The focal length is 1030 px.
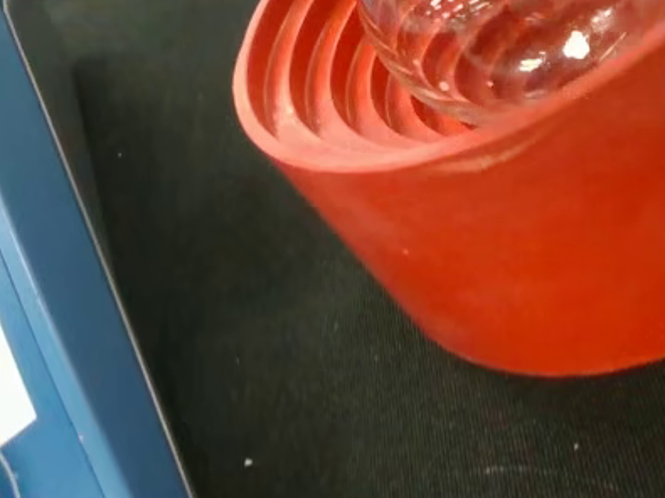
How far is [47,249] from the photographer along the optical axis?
0.18 m

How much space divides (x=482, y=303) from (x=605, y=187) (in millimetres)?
29

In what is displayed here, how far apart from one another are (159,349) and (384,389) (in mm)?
64

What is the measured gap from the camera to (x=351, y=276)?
199mm

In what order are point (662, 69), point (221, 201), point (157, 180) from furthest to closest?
point (157, 180), point (221, 201), point (662, 69)

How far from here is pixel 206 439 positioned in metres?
0.19

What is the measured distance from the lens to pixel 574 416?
15.0 cm

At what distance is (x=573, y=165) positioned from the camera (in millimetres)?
124

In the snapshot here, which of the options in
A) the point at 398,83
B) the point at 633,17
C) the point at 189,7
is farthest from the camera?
the point at 189,7

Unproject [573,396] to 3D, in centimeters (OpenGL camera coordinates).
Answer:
(3.6, -2.2, -15.2)

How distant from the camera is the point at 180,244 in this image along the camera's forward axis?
241mm

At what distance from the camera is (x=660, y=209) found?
0.425 ft

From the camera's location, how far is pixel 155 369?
0.22 meters

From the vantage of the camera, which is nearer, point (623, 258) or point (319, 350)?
point (623, 258)

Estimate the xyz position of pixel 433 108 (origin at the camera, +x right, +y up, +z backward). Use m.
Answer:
(0.016, 0.022, -0.162)

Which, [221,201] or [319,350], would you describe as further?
[221,201]

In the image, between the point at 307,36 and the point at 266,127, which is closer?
the point at 266,127

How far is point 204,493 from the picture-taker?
183mm

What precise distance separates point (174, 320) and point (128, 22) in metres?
0.16

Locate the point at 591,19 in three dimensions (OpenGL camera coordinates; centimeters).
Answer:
(3.7, 3.3, -14.9)

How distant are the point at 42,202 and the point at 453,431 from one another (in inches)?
3.55

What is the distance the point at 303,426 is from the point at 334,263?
1.48 inches
